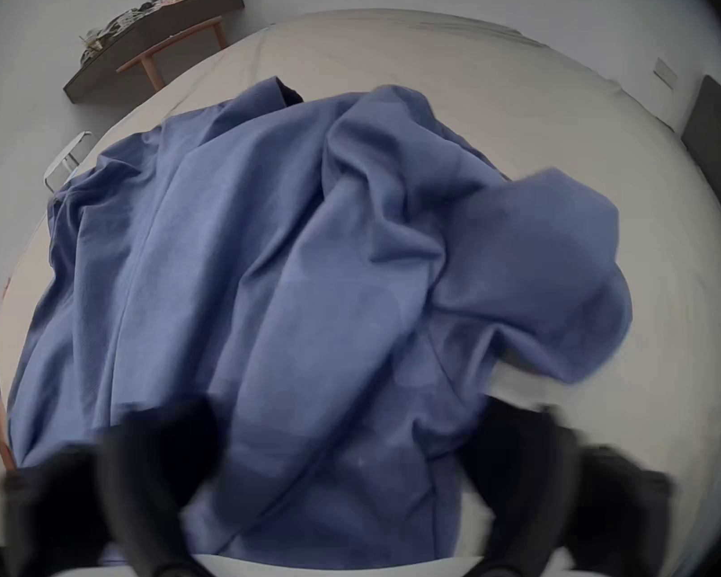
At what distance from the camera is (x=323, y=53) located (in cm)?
22.3

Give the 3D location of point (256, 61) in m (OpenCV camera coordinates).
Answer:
(-0.131, -0.305, 0.232)

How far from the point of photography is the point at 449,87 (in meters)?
0.18

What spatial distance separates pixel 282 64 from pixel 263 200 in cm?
26.5

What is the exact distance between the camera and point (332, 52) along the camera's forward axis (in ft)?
0.73

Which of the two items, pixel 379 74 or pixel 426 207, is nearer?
pixel 426 207

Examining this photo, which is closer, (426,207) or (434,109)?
(426,207)

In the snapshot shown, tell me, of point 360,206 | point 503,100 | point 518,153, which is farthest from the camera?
point 503,100

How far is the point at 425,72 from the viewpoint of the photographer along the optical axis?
0.627ft

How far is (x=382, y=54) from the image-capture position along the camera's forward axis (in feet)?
0.71

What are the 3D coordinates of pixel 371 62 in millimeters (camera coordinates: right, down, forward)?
(19, -240, 202)

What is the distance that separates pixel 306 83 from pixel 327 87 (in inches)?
1.04

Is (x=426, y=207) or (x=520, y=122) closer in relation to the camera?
(x=426, y=207)

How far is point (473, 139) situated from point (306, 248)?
14.5 centimetres

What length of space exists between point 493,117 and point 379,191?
16.5cm

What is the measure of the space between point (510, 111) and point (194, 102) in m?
0.33

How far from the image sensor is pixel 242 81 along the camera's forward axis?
20.2 cm

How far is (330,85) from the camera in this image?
17.8 cm

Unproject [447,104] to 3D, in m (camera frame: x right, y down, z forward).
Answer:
(0.073, -0.144, 0.162)

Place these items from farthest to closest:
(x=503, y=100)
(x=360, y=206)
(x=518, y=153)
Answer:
1. (x=503, y=100)
2. (x=518, y=153)
3. (x=360, y=206)

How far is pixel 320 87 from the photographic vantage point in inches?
6.97

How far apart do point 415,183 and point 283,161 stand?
0.06 m

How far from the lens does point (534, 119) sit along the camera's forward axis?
164 mm
